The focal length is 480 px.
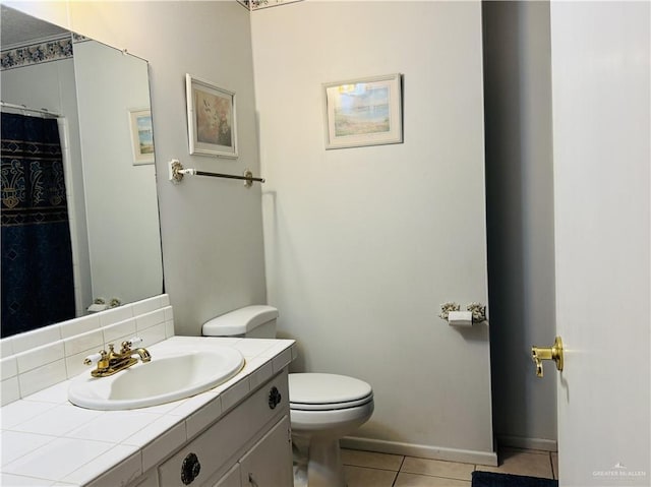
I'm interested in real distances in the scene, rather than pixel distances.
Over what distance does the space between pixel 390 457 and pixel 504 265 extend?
1122 mm

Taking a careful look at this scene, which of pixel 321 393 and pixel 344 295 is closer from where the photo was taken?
pixel 321 393

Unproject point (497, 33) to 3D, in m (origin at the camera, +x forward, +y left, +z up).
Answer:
(2.35, -0.85, 1.04)

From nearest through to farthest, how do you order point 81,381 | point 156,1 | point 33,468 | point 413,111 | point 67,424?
1. point 33,468
2. point 67,424
3. point 81,381
4. point 156,1
5. point 413,111

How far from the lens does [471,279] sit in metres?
2.24

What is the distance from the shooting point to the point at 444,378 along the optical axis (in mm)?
2324

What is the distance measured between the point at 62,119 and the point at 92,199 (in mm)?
249

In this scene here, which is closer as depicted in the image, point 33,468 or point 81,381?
point 33,468

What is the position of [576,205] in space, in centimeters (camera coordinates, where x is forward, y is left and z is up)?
(73, -38, 6)

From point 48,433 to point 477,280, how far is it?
1805mm

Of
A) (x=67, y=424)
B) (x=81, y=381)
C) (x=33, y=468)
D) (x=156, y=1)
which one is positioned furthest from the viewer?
(x=156, y=1)

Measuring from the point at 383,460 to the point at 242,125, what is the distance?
1809 mm

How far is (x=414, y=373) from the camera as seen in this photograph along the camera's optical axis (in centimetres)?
237

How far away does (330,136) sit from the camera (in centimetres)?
239

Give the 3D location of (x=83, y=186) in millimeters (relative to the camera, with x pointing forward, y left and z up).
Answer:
(1469, 744, 175)

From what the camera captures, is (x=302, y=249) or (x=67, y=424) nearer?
(x=67, y=424)

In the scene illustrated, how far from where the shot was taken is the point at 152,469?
3.16 feet

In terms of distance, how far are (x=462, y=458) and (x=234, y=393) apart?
156 centimetres

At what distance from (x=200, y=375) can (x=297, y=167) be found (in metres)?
1.30

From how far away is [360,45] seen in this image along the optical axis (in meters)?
2.32

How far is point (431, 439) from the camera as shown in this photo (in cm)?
237

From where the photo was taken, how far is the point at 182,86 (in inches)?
75.9

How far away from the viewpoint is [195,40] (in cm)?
202
